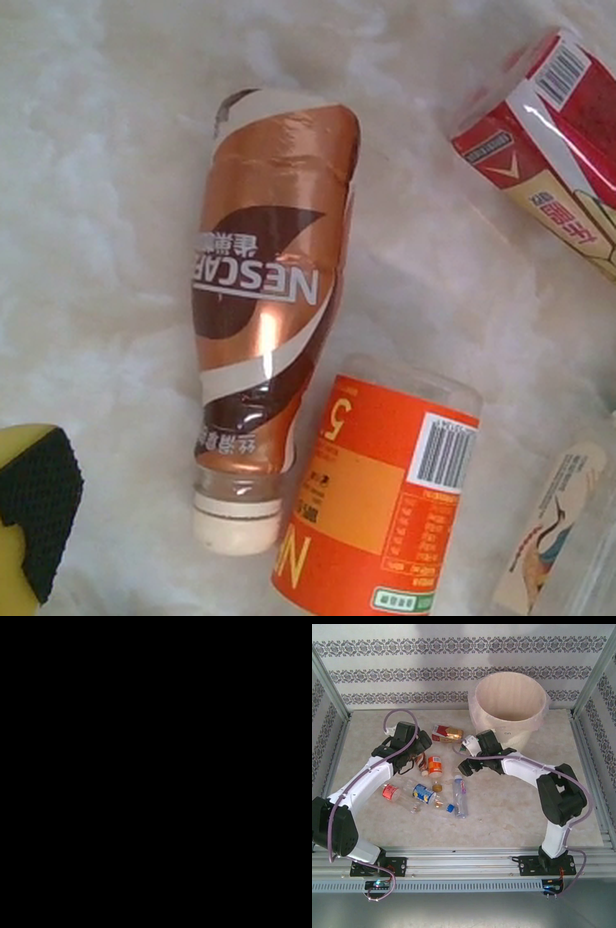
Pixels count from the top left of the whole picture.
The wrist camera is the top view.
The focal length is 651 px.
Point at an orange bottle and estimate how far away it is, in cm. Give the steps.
Position in the image: (375, 468)
Edge pixels: (304, 475), (456, 517)
Size in the image = √((456 − 304)² + (517 − 475)²) = 158 px
Real size ≈ 5.6 cm
Distance from the camera = focal length × real size ÷ size in the image = 651 × 5.6 ÷ 158 = 23.1 cm
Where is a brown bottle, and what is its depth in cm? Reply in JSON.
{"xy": [268, 287], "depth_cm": 22.0}
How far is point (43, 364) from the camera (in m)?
0.24
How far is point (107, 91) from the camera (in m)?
0.27
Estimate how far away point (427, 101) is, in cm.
33.1
